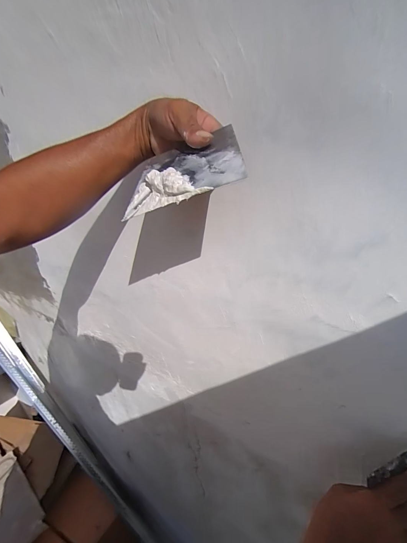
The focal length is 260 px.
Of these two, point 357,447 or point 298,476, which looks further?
point 298,476

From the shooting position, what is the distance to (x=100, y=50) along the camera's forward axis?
15.74 inches

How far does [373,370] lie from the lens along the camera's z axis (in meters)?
0.32

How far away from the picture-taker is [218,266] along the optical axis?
403mm

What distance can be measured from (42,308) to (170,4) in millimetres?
932

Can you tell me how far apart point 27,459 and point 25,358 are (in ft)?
1.59

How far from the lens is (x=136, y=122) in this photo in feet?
1.12

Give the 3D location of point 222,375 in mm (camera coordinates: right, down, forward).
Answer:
(38, 204, 496)

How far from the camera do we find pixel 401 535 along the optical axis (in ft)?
0.89

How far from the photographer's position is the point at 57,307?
86.7 centimetres

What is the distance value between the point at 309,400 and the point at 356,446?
93 mm

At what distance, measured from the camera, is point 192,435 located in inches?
26.62

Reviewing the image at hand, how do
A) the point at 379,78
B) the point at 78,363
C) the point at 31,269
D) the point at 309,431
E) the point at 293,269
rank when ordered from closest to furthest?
the point at 379,78 < the point at 293,269 < the point at 309,431 < the point at 31,269 < the point at 78,363

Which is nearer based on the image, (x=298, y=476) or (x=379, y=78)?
(x=379, y=78)

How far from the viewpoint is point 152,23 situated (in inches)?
13.11

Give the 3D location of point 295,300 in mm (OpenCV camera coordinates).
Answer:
(125, 40, 349)

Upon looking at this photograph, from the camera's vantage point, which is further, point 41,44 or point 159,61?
point 41,44

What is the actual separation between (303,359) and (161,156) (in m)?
0.34

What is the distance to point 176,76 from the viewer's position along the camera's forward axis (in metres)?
0.35

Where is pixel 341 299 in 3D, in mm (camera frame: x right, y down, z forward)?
(170, 35, 312)

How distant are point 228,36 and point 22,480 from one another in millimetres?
1679

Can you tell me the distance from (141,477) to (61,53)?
1.40 metres

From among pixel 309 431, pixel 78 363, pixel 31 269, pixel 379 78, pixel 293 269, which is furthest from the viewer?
pixel 78 363
